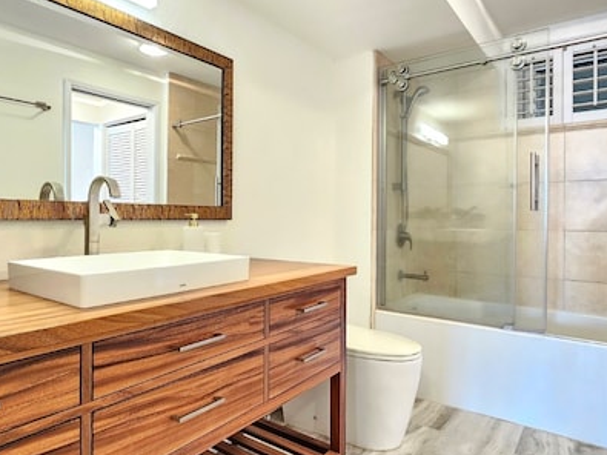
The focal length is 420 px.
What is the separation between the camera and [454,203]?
2.78 m

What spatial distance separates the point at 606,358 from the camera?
2095 mm

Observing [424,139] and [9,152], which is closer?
[9,152]

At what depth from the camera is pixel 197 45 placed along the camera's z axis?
1745mm

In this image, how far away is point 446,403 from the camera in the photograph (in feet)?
7.89

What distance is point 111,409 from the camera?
0.77 m

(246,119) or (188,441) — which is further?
(246,119)

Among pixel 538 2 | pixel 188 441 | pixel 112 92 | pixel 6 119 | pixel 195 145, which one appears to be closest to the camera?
pixel 188 441

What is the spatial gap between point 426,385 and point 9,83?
2.42 m

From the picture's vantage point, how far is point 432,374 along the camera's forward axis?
8.06 ft

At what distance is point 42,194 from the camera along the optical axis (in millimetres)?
1227

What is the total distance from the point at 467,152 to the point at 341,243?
0.95 meters

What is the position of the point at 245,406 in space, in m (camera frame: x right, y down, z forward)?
(-0.16, 0.48, 1.12)

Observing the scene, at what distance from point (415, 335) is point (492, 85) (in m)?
1.53

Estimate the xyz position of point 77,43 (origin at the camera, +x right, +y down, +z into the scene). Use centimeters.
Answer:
(-76, -62, 132)

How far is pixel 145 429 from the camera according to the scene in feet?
2.77

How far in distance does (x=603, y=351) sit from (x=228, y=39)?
2.23 m

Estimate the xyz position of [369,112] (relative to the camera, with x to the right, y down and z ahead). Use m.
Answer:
(0.39, -0.71, 2.66)

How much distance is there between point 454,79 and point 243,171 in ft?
4.95

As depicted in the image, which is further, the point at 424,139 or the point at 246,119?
the point at 424,139

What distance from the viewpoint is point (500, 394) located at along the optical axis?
2.29 metres

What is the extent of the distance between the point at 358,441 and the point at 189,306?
4.42ft

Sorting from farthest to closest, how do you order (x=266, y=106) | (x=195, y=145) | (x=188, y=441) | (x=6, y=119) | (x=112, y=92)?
1. (x=266, y=106)
2. (x=195, y=145)
3. (x=112, y=92)
4. (x=6, y=119)
5. (x=188, y=441)
